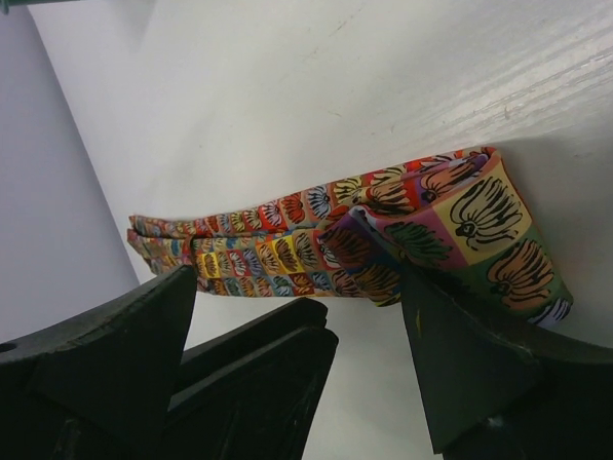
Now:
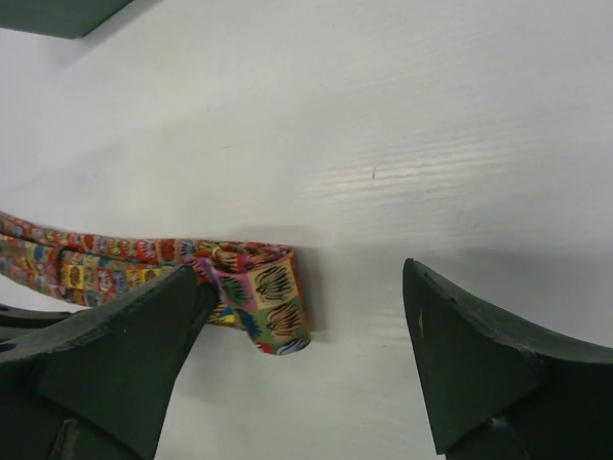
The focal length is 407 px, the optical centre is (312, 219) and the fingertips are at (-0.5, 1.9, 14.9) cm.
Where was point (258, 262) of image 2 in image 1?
[444, 184]
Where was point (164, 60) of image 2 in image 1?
out of view
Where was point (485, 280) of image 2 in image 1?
out of view
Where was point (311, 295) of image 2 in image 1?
[544, 219]
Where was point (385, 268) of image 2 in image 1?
out of view
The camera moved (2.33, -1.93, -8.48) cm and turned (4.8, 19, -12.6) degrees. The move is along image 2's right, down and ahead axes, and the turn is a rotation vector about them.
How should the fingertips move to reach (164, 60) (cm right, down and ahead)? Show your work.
Match in image 1: out of view, so can't triangulate
Estimated depth ≈ 26.8 cm
Right of the camera = (x − centre x) × depth / focal length = (164 − 312) × 26.8 / 407 = -9.7 cm
Down from the camera = (y − centre y) × depth / focal length = (60 − 219) × 26.8 / 407 = -10.5 cm
Offset = (right, down, depth) − fingertips = (-9.7, -10.5, 26.8) − (-0.5, 1.9, 14.9) = (-9.2, -12.4, 11.9) cm
Between the fingers? no
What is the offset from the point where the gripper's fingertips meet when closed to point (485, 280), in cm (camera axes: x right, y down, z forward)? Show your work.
Match in image 1: out of view, so can't triangulate
Estimated depth ≈ 16.1 cm
Right of the camera = (x − centre x) × depth / focal length = (485 − 312) × 16.1 / 407 = 6.8 cm
Down from the camera = (y − centre y) × depth / focal length = (280 − 219) × 16.1 / 407 = 2.4 cm
Offset = (right, down, depth) − fingertips = (6.8, 2.4, 16.1) − (-0.5, 1.9, 14.9) = (7.3, 0.5, 1.2) cm
Between the fingers? no
